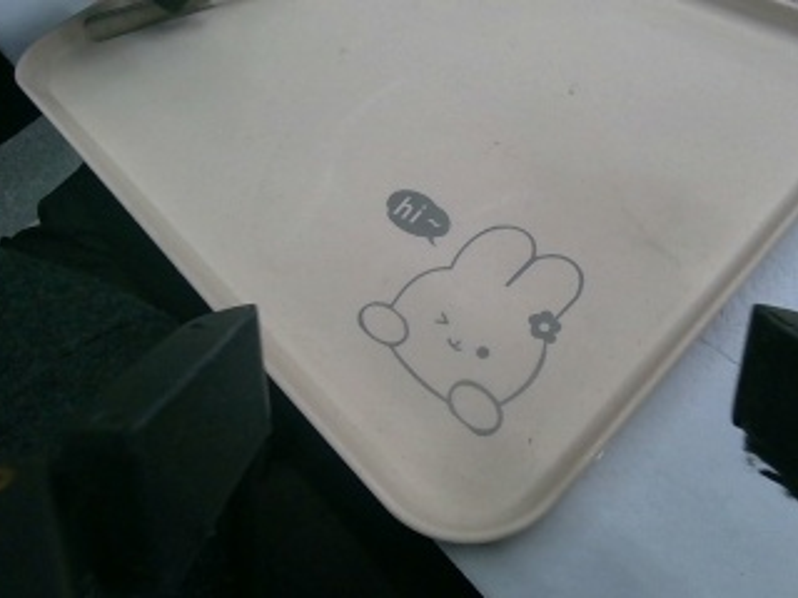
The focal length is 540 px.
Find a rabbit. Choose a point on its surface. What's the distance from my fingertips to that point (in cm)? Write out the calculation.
Where the fingertips would meet: at (493, 330), depth: about 11.2 cm
Rabbit: at (472, 330), depth: about 19.6 cm
Forward = object depth - fingertip depth = 19.6 - 11.2 = 8.4 cm
Right of the fingertips: about -0.1 cm
Down from the fingertips: about 0.5 cm
Distance = sqrt(forward^2 + right^2 + down^2) = sqrt(8.4^2 + (-0.1)^2 + 0.5^2) = 8.4 cm
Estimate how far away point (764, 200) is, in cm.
20.6
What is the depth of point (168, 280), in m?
0.24
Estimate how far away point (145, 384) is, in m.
0.07
